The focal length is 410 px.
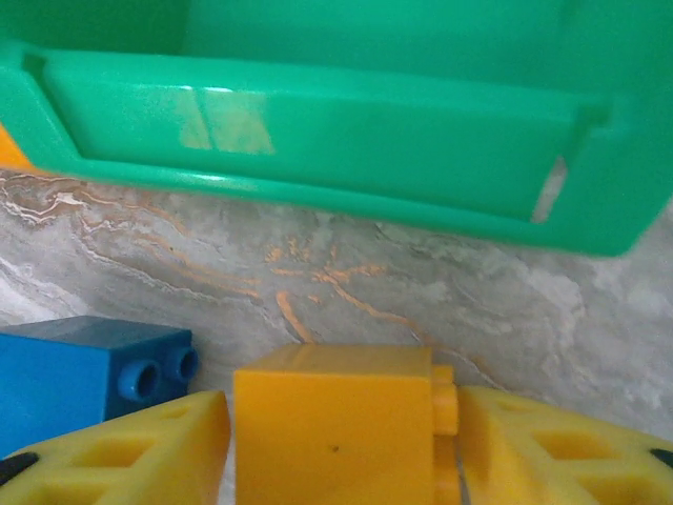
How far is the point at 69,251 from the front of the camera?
0.423ft

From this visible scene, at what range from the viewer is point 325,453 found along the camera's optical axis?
2.99 inches

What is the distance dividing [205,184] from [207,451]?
0.173 feet

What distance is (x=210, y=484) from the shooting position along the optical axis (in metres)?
0.083

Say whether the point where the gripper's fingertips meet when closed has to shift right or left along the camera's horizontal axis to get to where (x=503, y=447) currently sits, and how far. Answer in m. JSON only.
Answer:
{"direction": "right", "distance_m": 0.027}

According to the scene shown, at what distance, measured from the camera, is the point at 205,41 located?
0.115 meters

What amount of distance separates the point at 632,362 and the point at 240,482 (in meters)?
0.089

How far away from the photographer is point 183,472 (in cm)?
7.0

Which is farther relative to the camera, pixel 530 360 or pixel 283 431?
pixel 530 360

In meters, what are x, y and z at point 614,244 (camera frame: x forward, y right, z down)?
(0.067, 0.046, -0.001)

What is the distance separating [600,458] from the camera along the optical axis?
6.6cm

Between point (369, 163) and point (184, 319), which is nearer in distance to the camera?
point (369, 163)

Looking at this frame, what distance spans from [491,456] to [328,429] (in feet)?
0.099

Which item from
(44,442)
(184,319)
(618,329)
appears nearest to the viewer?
(44,442)

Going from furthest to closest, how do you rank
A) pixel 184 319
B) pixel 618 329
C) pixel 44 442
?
pixel 184 319 > pixel 618 329 > pixel 44 442

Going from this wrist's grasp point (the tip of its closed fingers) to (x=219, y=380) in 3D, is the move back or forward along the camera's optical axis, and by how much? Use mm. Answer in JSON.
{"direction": "forward", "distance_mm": 22}

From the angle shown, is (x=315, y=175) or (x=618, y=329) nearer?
(x=315, y=175)

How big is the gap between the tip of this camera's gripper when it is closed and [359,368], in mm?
18

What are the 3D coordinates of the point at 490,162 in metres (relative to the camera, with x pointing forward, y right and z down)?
(0.064, 0.024, -0.014)

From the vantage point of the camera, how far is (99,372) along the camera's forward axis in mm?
88

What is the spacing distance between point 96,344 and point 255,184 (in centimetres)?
5.4

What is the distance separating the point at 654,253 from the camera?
9.3 cm

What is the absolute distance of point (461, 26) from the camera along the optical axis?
0.332ft

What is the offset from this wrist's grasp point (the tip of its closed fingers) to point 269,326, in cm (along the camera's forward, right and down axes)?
(2.0, -2.0, -1.5)

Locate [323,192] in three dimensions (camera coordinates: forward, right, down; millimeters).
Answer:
(75, -3, -11)

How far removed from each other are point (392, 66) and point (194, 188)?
60 mm

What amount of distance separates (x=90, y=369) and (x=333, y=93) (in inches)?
3.04
